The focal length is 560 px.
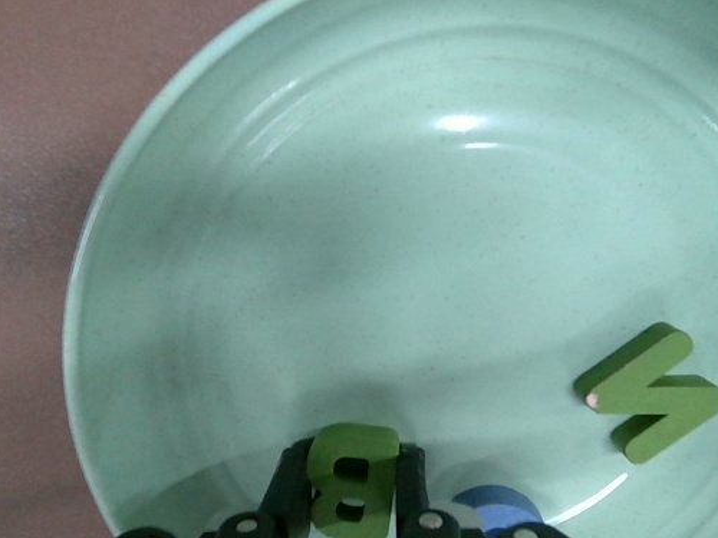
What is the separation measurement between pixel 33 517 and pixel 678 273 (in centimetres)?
19.7

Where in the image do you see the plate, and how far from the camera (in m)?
[428,217], 0.140 m

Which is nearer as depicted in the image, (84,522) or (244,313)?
(244,313)

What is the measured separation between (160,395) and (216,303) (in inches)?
1.08

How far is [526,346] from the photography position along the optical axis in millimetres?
148

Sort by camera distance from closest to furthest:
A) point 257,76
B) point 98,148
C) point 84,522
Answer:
point 257,76 < point 98,148 < point 84,522

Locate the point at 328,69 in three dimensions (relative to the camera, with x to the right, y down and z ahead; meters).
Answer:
(-0.007, -0.045, 0.127)

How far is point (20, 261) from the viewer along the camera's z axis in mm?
150

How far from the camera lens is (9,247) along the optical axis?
0.489 feet

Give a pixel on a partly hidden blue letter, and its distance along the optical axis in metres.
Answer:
(499, 508), 0.153 metres

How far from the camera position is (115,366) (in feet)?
0.441

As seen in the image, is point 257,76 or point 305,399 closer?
point 257,76

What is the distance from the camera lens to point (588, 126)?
13.3cm

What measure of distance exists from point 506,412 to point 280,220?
0.265ft

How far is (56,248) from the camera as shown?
0.488 ft

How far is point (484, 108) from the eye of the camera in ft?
0.435

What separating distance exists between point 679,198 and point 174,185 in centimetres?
12.3

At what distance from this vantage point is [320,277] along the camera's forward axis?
0.145 metres

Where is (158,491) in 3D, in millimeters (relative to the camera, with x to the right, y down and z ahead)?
(-51, 57, 144)
